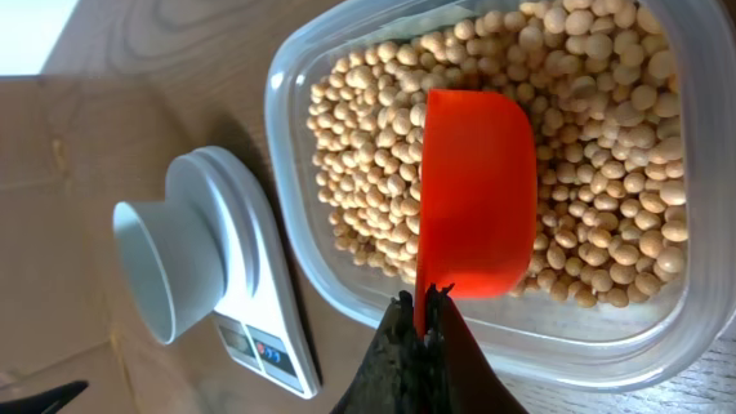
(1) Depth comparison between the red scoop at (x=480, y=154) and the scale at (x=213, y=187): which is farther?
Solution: It would be the scale.
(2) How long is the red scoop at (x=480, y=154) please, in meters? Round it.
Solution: Around 0.06 m, longest side.
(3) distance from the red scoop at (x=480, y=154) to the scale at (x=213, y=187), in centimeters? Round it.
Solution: Close to 27 cm.
